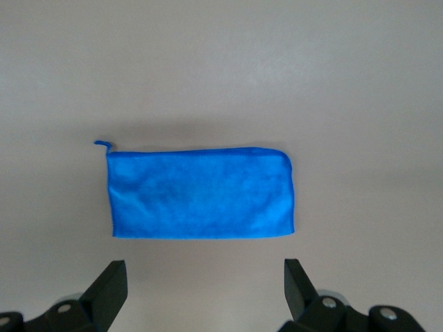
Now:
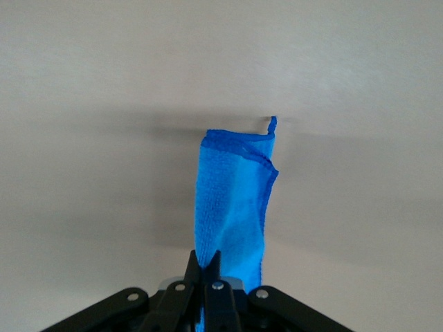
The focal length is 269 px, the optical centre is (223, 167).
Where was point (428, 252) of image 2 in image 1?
[344, 200]
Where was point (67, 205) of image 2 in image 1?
[53, 199]
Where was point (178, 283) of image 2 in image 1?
on the gripper
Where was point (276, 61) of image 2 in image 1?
[211, 66]
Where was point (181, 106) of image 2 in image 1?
[142, 107]
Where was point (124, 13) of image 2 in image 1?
[87, 37]
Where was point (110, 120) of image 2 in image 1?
[84, 124]
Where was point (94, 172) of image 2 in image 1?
[74, 169]
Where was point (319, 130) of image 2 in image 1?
[251, 116]
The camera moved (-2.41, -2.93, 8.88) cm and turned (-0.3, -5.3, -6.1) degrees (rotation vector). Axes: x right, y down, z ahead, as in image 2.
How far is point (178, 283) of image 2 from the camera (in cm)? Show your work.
In image 1: it moves with the camera, so can't triangulate
Depth ≈ 11.8 cm
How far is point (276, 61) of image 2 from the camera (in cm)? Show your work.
In image 1: (211, 66)
Lens distortion: small
Without the rotation = (211, 66) rotated by (0.3, 5.3, 6.1) degrees = (247, 65)
Shift in x = 247 - 276 = -29 px
Pixels from centre = 247 - 223 = 24 px
Depth = (focal length · move right - pixels from centre · move ahead) / shift = (269 · (-2.41) - 24 · 8.88) / (-29) = (-648.29 - 213.12) / (-29) = -861.41 / (-29) = 29.7 cm
